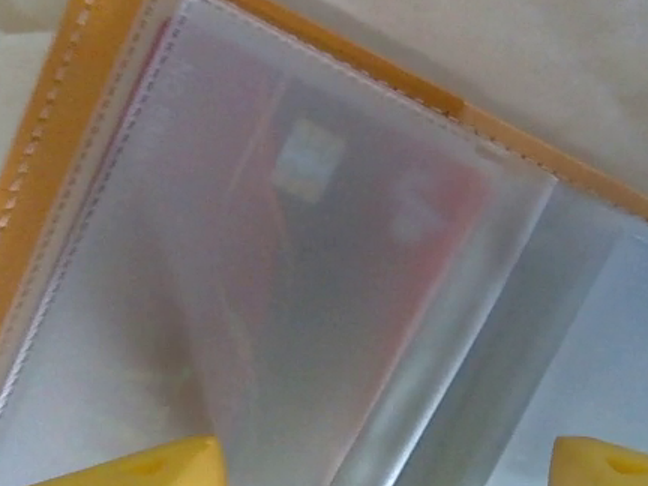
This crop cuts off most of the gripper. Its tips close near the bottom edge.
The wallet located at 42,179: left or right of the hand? Left.
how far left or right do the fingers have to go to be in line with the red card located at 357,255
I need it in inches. 0.2 inches to the left.
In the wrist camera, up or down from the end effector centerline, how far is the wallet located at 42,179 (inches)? 1.6 inches up.
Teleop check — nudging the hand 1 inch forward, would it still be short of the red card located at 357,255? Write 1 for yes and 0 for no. 0
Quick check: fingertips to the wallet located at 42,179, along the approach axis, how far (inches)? 0.7 inches.
